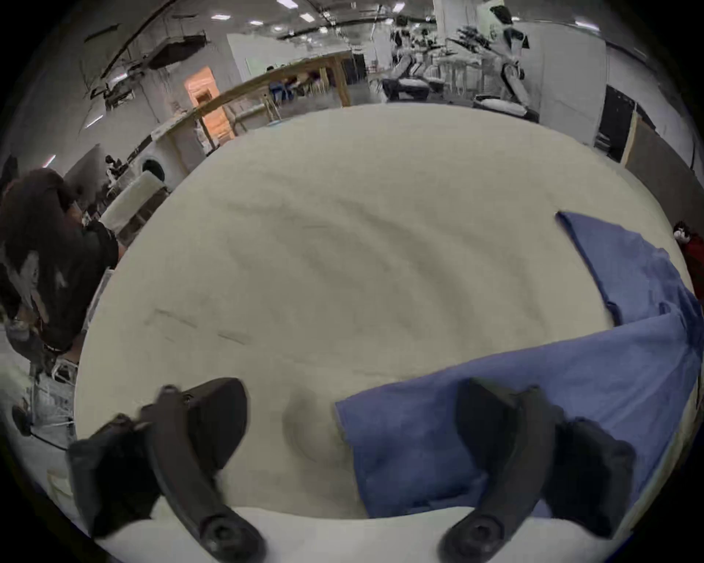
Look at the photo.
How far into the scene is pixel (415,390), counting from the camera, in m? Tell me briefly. 0.097 m or so.
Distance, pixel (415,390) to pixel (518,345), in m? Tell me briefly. About 0.077 m.
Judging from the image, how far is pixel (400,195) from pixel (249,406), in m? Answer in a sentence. It comes to 0.231 m.
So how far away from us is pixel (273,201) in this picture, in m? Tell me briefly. 0.243 m or so.
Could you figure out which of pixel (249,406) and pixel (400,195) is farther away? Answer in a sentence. Pixel (400,195) is deeper.
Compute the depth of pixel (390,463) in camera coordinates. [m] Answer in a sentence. That's 0.073 m.
